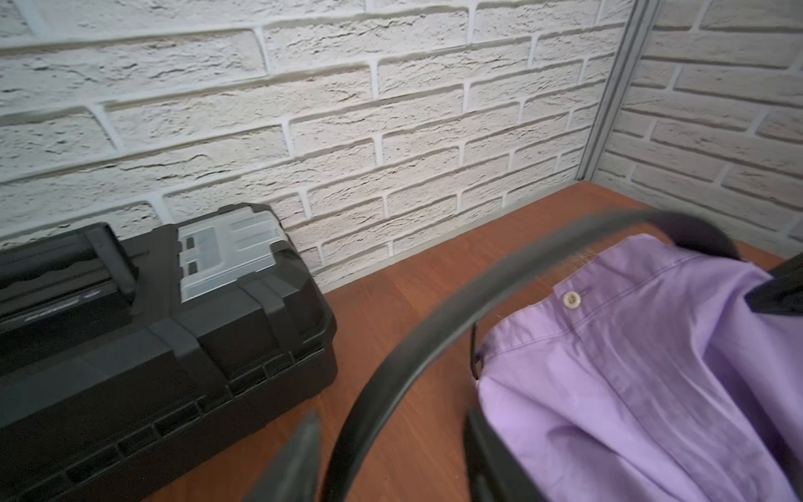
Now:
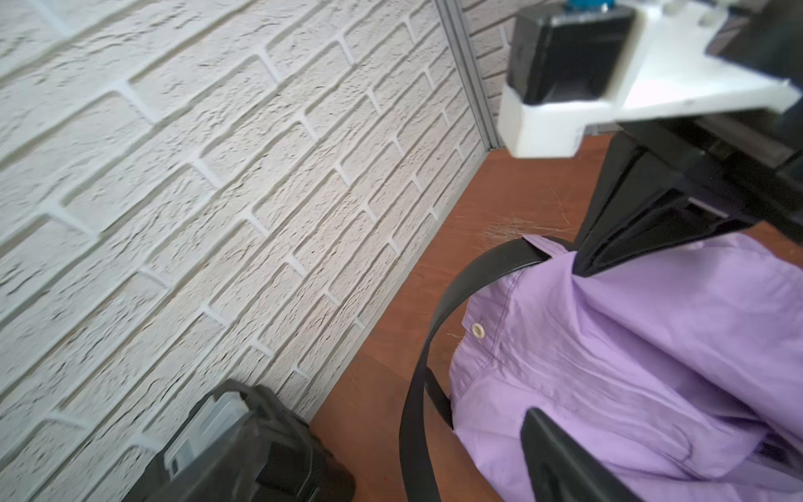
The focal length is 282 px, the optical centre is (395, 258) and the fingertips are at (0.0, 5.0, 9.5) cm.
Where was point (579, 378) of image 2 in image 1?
[671, 387]
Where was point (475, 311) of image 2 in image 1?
[583, 279]
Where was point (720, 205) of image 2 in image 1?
out of view
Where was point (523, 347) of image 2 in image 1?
[622, 334]
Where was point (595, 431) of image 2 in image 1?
[647, 444]
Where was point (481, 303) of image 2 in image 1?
[600, 273]
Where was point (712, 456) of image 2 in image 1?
out of view
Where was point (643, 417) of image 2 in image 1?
[719, 454]
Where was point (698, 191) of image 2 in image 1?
out of view
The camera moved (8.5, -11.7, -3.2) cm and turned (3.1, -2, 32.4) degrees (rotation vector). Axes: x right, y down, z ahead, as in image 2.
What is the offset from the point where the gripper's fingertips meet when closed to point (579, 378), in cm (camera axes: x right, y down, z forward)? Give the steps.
Match in image 1: (671, 387)
Lens distortion: small
With the camera's turn undone = (671, 387) rotated by (-3.1, 2, -32.4) degrees = (726, 229)
Parallax in y = 229 - 378 = -149 px
Pixels from centre = 229 - 258 = -29 px
Depth = (focal length * move down - pixels from centre * move ahead) / parallax = (282 * (-11.7) - (-29) * (-3.2)) / (-149) = (-3299.4 - 92.8) / (-149) = -3392.2 / (-149) = 22.8 cm
Right of the camera: about 14.9 cm
Down from the camera: about 9.0 cm
Offset = (right, down, depth) - fingertips = (14.9, 9.0, 22.8) - (0.0, 5.0, 9.5) = (14.9, 4.0, 13.3) cm
Would the fingertips close on that exact spot? no
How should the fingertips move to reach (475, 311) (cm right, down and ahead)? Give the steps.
Match in image 1: (583, 279)
Lens distortion: small
With the camera's turn undone = (583, 279) rotated by (-3.1, 2, -32.4) degrees = (582, 185)
Parallax in y = 185 - 311 = -126 px
Pixels from centre = 185 - 258 = -73 px
Depth = (focal length * move down - pixels from centre * move ahead) / parallax = (282 * (-11.7) - (-73) * (-3.2)) / (-126) = (-3299.4 - 233.6) / (-126) = -3533 / (-126) = 28.0 cm
Right of the camera: about 8.0 cm
Down from the camera: about 4.9 cm
Offset = (right, down, depth) - fingertips = (8.0, 4.9, 28.0) - (0.0, 5.0, 9.5) = (8.0, -0.1, 18.5) cm
Would the fingertips close on that exact spot? no
